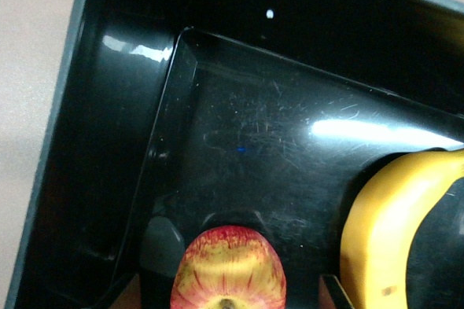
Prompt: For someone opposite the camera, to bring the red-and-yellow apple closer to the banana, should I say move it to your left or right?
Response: left

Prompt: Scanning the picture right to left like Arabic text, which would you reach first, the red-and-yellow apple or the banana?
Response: the banana

